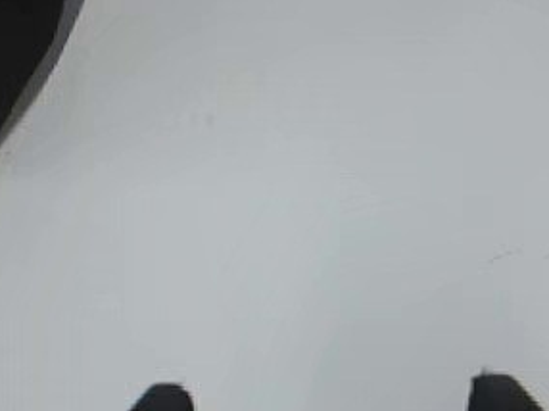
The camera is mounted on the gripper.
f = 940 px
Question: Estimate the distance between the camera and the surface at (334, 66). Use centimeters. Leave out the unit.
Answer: 45.7

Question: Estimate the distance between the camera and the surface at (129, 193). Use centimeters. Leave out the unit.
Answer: 41.6

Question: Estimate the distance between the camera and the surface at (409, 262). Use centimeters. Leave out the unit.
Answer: 39.0

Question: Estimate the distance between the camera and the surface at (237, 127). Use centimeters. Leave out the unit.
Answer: 43.6

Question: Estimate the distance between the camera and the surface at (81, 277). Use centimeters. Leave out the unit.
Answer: 39.1

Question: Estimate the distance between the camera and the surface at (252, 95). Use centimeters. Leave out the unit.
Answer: 44.8

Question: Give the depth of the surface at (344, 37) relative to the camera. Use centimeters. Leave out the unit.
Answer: 46.8

